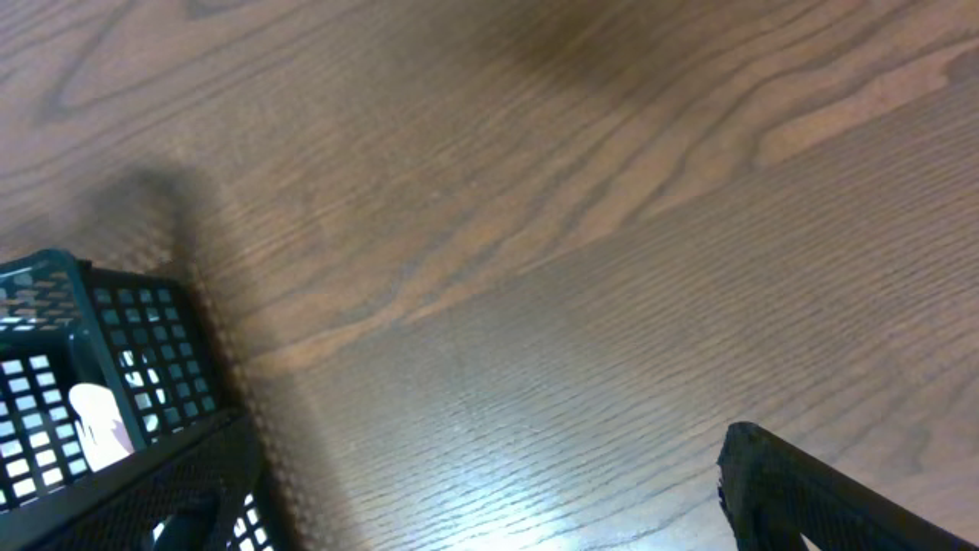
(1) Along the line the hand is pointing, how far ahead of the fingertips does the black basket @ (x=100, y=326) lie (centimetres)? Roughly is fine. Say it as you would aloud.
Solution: fourteen centimetres
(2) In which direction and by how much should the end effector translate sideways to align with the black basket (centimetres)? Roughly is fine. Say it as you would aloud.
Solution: left by twenty centimetres
